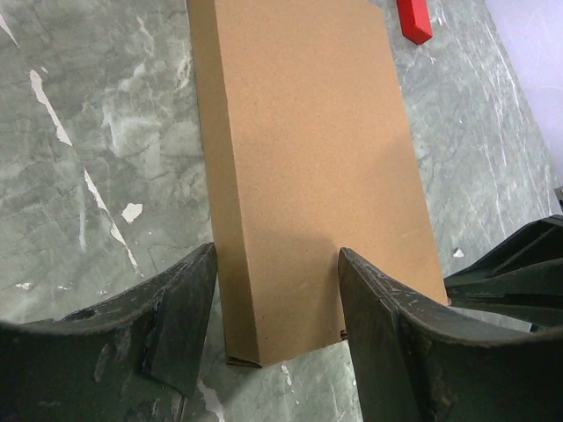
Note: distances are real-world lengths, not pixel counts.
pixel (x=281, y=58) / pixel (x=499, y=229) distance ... 29.7 cm
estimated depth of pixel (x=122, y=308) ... 7.9 cm
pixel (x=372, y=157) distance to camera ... 18.3 cm
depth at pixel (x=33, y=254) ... 11.6 cm
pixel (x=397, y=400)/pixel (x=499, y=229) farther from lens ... pixel (x=499, y=229)
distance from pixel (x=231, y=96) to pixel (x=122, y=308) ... 9.8 cm
